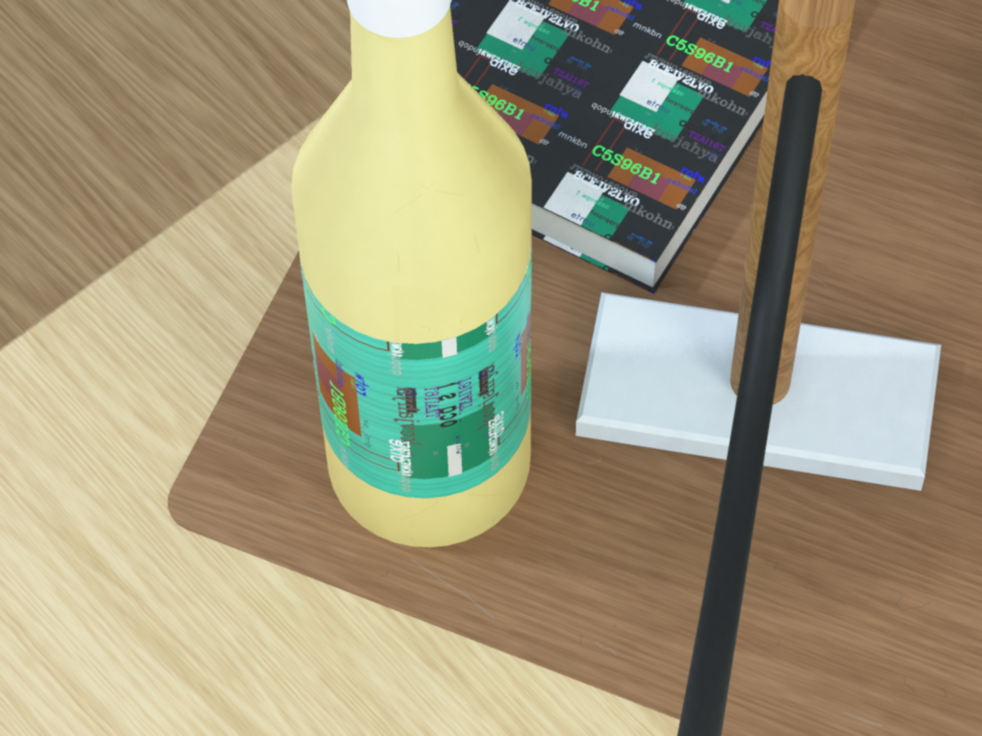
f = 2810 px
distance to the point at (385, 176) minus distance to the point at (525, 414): -15.0 cm
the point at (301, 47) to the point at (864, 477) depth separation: 99.7 cm
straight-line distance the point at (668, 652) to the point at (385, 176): 24.8 cm
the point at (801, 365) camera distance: 105.0 cm
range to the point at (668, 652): 101.0 cm
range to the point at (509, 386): 95.7 cm
